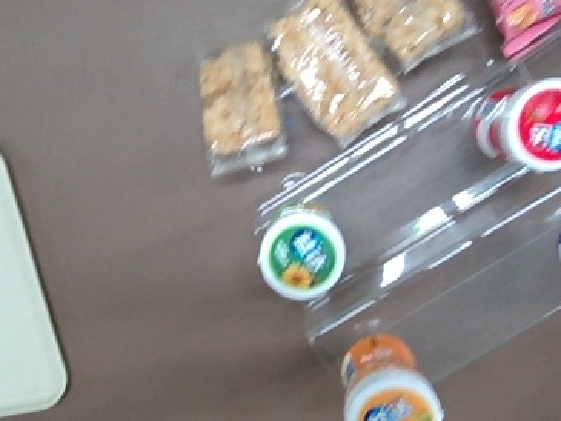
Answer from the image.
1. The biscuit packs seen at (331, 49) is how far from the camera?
0.489 m.
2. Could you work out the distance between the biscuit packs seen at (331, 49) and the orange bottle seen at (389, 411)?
0.292 m.
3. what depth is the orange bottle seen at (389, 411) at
0.328 m.
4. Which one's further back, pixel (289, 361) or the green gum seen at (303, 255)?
Pixel (289, 361).
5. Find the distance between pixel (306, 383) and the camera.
0.568 m.
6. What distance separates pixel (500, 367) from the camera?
0.556 m.
